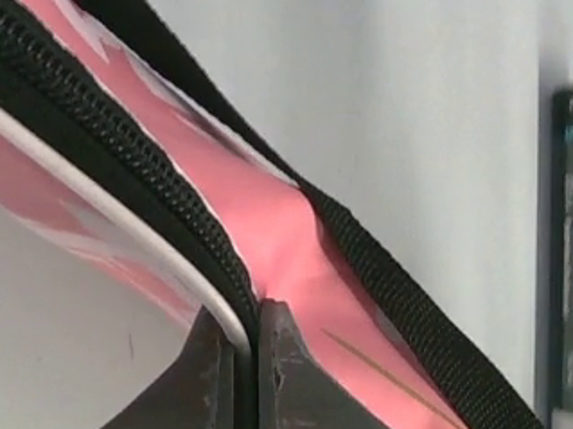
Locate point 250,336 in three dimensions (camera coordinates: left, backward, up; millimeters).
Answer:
(6, -117, -21)

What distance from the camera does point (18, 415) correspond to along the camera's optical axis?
0.251 meters

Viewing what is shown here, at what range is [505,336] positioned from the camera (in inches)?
21.96

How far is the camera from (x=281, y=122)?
14.03 inches

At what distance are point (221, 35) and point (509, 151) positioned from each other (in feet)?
1.007

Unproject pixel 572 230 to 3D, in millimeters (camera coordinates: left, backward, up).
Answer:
(-232, -582, -14)

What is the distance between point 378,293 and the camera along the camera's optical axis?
0.604 ft

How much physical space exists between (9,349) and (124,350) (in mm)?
51

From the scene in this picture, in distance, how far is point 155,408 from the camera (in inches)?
3.41

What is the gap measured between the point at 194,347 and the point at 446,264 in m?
0.393

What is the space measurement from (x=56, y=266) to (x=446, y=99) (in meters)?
0.308

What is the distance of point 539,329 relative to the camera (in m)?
0.602

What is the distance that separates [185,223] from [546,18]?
1.858ft

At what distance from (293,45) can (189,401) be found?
0.968ft

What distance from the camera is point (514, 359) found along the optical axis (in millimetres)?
570

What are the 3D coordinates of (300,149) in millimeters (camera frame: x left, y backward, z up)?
(-6, -368, 33)

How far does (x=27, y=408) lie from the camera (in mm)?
254

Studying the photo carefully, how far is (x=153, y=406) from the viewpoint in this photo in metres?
0.087
